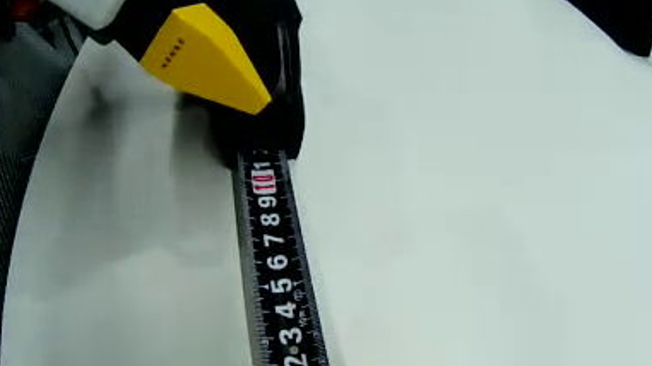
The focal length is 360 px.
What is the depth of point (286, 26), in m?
0.139
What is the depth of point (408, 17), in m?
0.256
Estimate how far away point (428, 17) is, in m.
0.257
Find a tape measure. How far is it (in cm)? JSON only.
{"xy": [286, 327], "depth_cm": 12.4}
